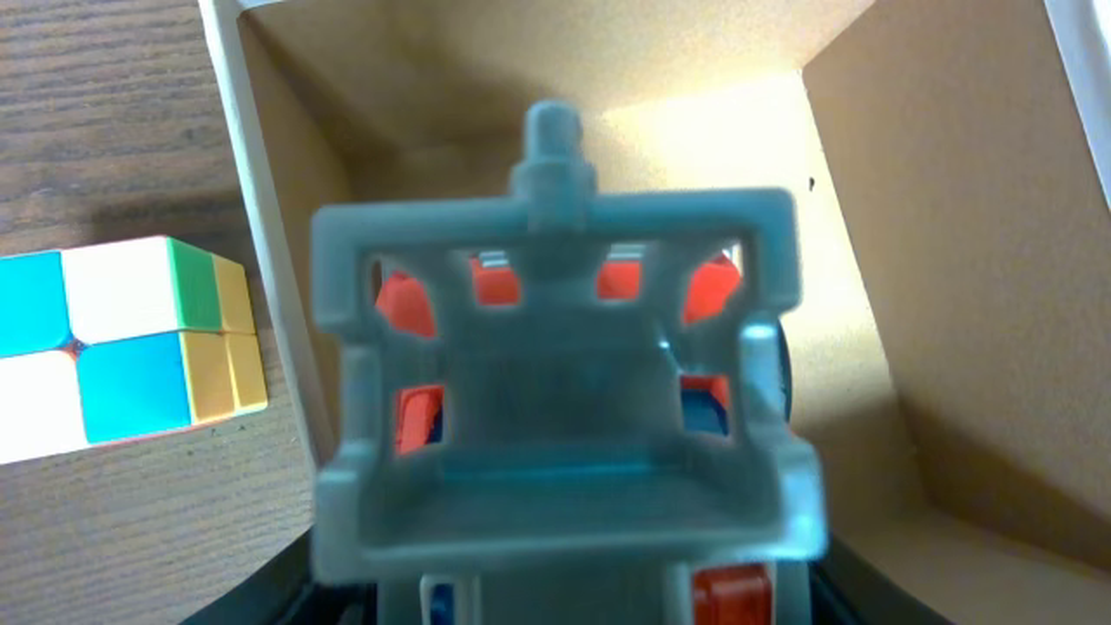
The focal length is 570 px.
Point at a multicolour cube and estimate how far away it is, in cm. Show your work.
Location: (129, 341)
Edges: (104, 246), (135, 438)
Size in pixels = sqrt((135 - 104)**2 + (438 - 246)**2) = 194 px
Actual size ~ 4.8 cm
Depth = focal length * actual size / size in pixels = 570 * 4.8 / 194 = 14.1 cm
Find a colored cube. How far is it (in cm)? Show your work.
Location: (32, 285)
Edges: (24, 256), (36, 351)
Size in pixels = sqrt((36 - 24)**2 + (351 - 256)**2) = 96 px
Actual size ~ 2.4 cm
Depth = focal length * actual size / size in pixels = 570 * 2.4 / 96 = 14.2 cm
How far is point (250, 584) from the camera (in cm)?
6.2
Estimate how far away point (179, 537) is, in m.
0.180
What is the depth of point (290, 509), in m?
0.185
